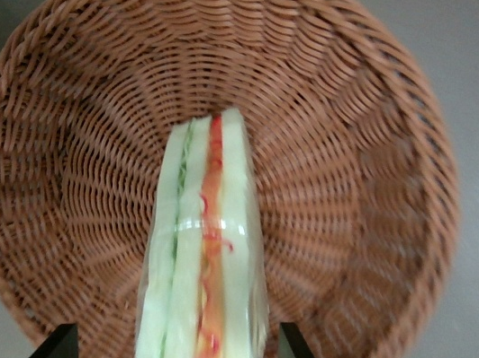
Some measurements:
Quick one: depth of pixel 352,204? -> 9.1 in
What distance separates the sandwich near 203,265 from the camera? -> 6.3 in
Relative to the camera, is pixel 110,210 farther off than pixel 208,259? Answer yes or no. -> yes
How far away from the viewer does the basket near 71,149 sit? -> 9.5 in
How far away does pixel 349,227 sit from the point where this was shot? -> 9.2 in
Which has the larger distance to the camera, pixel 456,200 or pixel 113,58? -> pixel 113,58
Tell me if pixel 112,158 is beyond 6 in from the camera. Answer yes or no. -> yes
